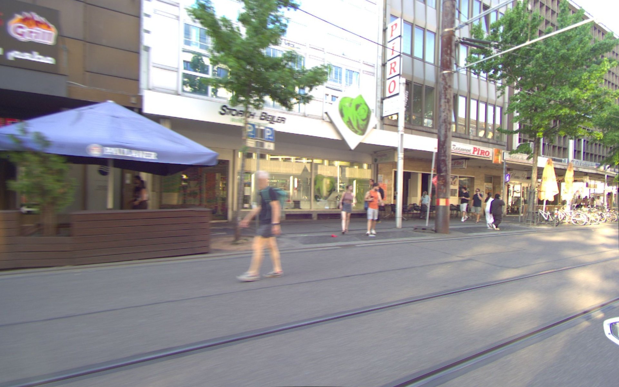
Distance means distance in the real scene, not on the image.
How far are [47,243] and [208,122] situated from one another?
6071 millimetres

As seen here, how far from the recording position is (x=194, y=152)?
24.0ft

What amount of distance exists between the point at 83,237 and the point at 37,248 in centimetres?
69

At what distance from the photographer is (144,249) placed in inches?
256

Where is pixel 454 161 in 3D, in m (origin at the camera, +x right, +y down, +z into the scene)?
(8.03, -1.87, 17.85)

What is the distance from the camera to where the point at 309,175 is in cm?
1469

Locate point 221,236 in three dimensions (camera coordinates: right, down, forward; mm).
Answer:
(-2599, 1123, 9170)

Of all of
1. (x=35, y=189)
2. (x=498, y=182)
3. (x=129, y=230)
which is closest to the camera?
(x=35, y=189)

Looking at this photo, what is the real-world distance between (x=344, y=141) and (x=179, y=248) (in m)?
7.40

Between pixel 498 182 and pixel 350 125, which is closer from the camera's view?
pixel 350 125

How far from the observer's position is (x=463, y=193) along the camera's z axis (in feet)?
56.7

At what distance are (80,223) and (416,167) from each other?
632 inches

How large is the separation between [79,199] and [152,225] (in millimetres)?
5952

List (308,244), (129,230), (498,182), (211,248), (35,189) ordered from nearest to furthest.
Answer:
(35,189) → (129,230) → (211,248) → (308,244) → (498,182)

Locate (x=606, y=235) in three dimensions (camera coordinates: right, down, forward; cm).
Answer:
(1188, 153, 1281)

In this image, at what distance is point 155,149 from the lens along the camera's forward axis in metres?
6.84

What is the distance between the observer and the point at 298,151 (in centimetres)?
1440

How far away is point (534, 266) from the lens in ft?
23.1

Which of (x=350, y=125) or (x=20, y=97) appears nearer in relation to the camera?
(x=20, y=97)

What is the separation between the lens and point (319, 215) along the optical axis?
1514 cm

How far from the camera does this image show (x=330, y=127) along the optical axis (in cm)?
1195

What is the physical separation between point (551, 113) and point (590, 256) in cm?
961
